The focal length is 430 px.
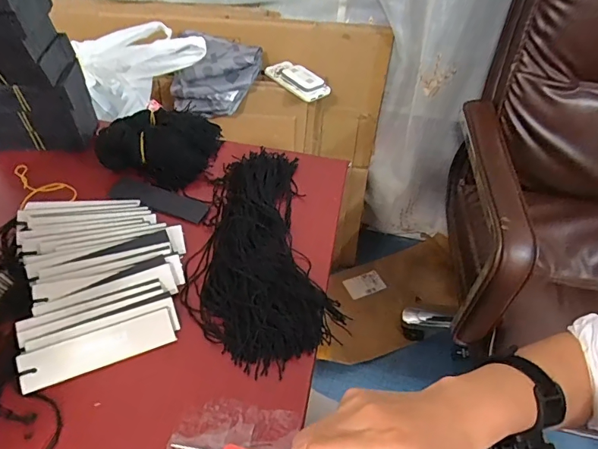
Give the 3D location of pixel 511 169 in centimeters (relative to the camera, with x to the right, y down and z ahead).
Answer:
(45.3, -11.7, 90.8)

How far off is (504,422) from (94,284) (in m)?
0.370

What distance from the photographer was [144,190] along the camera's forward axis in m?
0.519

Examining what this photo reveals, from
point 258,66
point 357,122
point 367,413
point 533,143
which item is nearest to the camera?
point 367,413

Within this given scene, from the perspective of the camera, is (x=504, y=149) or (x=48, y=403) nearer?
(x=48, y=403)

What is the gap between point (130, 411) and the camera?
13.80 inches

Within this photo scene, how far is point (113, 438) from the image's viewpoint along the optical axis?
0.335 m

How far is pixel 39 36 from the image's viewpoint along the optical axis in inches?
18.70

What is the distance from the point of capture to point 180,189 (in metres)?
0.534

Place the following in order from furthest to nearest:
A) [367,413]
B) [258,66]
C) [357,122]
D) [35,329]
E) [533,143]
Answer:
1. [357,122]
2. [258,66]
3. [533,143]
4. [35,329]
5. [367,413]

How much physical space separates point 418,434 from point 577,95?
2.802ft

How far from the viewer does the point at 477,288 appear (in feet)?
2.431

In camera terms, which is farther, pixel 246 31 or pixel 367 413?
pixel 246 31

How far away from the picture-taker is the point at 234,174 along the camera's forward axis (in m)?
0.547

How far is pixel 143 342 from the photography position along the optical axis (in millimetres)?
388

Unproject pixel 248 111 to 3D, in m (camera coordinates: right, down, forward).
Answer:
(-0.124, -0.276, 1.043)

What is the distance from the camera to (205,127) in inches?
23.35

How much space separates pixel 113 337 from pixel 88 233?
131mm

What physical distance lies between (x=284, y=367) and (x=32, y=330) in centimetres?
22.6

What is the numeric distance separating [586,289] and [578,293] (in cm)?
2.1

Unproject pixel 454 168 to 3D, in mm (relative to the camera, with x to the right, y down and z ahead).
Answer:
(388, -139, 1060)

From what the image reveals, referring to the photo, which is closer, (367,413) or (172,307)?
(367,413)

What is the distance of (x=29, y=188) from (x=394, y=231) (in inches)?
43.39
